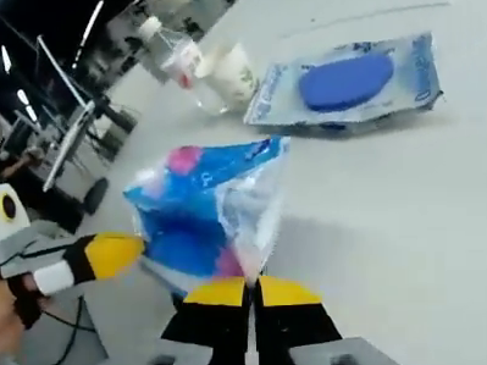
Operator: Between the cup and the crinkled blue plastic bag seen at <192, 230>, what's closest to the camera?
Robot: The crinkled blue plastic bag
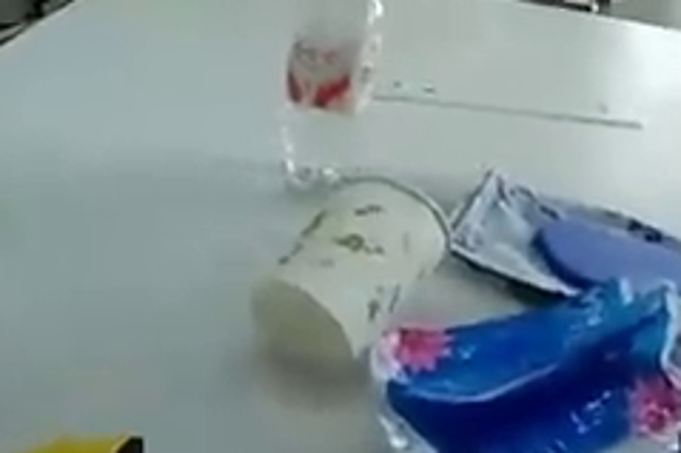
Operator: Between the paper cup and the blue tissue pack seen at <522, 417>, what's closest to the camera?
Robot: The blue tissue pack
